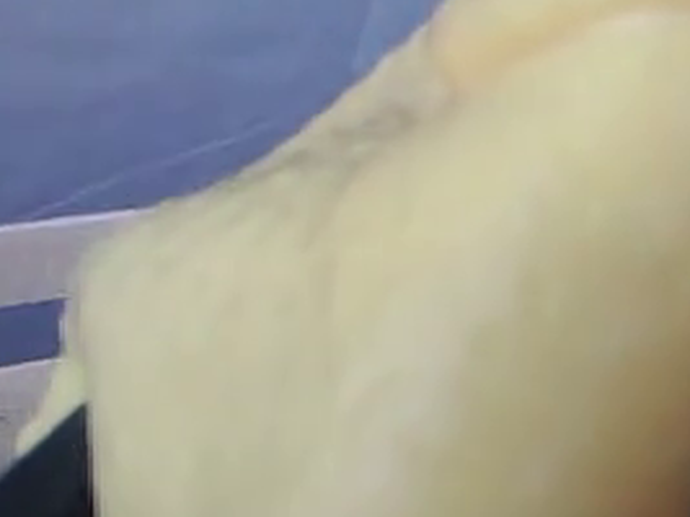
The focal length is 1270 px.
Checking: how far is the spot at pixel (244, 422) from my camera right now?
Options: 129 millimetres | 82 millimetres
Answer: 82 millimetres
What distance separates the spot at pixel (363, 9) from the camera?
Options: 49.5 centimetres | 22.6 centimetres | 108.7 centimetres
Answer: 49.5 centimetres
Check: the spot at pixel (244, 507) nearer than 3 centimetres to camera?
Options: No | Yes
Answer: No
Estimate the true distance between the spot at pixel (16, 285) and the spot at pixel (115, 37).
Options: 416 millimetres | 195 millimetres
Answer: 195 millimetres
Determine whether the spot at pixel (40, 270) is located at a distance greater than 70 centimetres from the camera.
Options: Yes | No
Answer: No
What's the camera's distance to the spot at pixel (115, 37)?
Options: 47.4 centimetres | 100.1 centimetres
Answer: 47.4 centimetres
